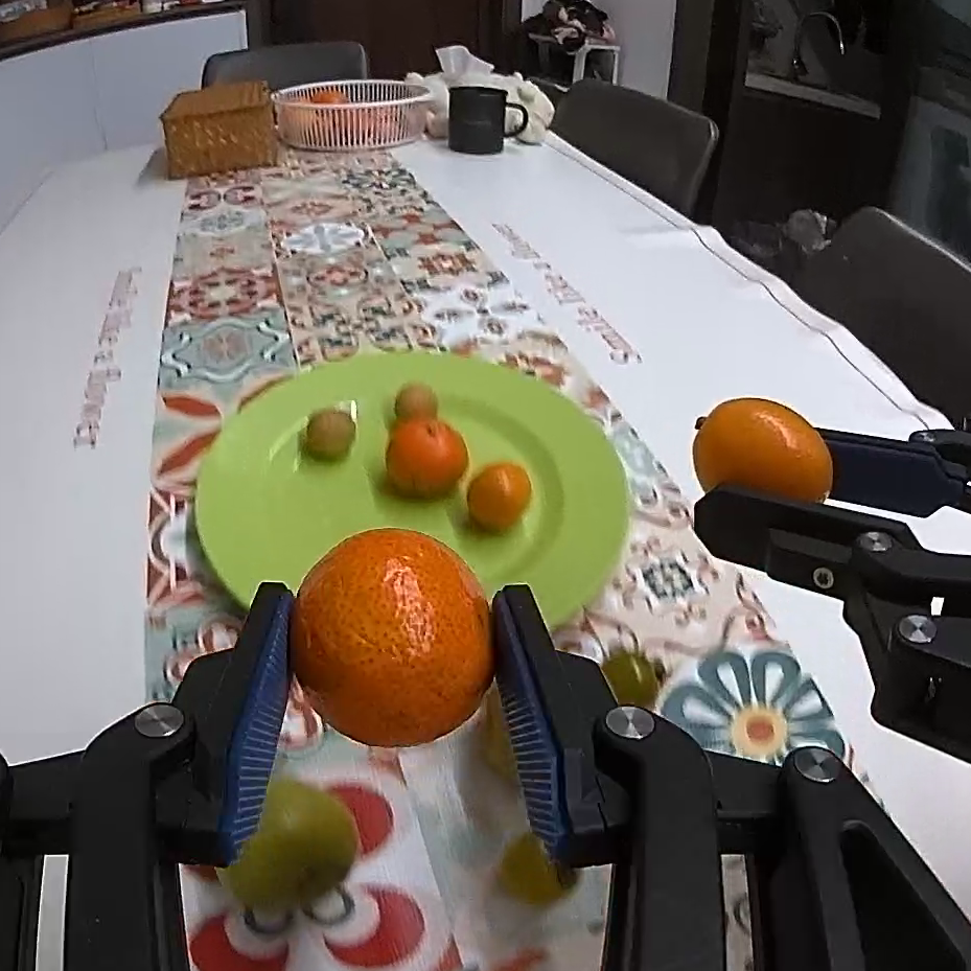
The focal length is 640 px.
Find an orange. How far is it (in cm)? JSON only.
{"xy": [391, 636], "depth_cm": 9.8}
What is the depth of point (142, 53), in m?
1.512
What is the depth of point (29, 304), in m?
0.536
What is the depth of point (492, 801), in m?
0.212
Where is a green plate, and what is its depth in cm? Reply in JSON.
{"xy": [270, 504], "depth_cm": 31.9}
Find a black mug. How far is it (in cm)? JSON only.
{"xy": [472, 108], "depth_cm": 82.8}
